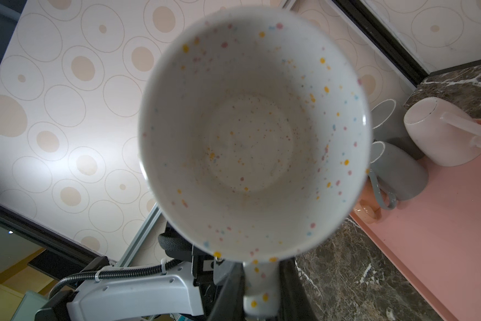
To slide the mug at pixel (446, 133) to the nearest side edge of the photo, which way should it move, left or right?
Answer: right
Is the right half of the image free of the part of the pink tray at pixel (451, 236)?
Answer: no
